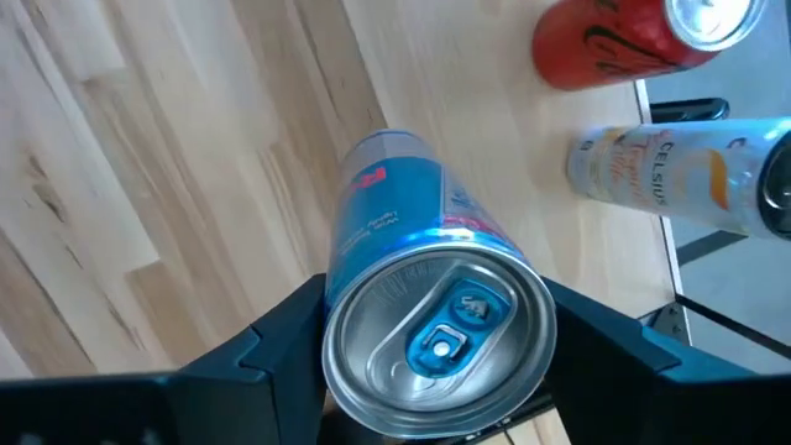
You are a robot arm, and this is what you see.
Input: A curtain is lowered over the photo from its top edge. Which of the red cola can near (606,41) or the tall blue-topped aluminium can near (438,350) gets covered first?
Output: the red cola can
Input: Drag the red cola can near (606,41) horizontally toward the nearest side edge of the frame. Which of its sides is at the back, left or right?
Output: left
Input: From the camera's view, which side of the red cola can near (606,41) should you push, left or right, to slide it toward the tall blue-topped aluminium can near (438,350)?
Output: right
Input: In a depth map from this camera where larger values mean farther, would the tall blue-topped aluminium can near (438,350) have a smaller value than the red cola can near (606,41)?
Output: yes
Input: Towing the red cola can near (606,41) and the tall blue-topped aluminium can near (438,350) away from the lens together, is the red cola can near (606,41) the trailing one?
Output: no
